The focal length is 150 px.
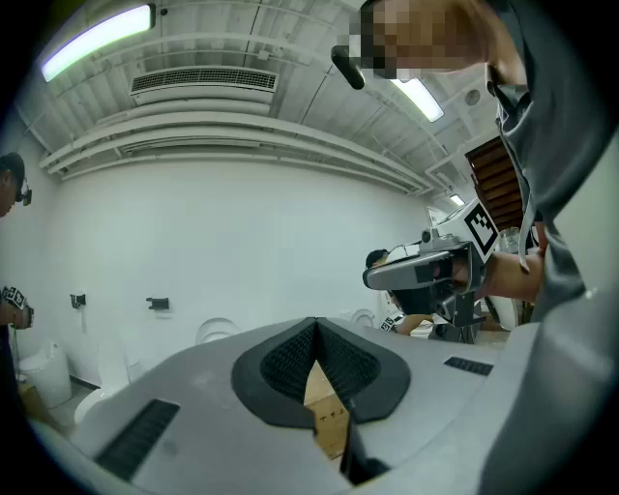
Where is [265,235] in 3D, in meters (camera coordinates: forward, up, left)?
(1.341, 0.105, 0.438)

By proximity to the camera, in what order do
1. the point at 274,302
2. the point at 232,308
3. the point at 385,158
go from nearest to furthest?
the point at 232,308
the point at 274,302
the point at 385,158

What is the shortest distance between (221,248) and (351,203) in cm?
163.5

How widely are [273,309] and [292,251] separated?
57.2 centimetres

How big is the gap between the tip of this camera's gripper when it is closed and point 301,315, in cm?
135.3

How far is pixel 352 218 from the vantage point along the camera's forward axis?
184.0 centimetres

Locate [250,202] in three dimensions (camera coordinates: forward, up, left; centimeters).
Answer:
(134.7, 43.4, 59.9)

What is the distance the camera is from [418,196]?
2.941 m

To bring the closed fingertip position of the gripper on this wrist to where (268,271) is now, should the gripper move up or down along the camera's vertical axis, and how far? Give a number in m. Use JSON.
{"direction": "down", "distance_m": 0.170}

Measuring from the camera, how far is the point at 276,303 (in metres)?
1.250

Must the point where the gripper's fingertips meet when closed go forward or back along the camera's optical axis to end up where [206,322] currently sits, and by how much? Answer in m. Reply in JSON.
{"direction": "forward", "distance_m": 0.707}

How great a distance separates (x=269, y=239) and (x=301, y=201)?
0.566 metres

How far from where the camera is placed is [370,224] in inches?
77.14

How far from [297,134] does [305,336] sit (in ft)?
5.856

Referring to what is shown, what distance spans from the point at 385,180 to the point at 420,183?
0.937 meters

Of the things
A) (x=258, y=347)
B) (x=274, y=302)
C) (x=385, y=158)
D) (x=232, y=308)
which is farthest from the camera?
(x=385, y=158)

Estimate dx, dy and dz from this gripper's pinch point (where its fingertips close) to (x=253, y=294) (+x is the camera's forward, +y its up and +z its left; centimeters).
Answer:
(108.0, -36.4, 51.2)

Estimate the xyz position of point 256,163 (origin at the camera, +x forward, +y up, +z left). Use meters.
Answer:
(1.459, 0.931, 0.618)

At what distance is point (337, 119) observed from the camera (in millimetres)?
1399

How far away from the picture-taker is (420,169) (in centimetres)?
206.9

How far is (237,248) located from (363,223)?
154.9 cm

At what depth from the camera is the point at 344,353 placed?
0.237ft

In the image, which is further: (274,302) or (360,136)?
(360,136)

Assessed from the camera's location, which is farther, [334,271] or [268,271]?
[334,271]

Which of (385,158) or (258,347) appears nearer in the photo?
(258,347)

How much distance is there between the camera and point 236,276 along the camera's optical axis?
3.809 feet

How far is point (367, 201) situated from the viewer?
203.8 cm
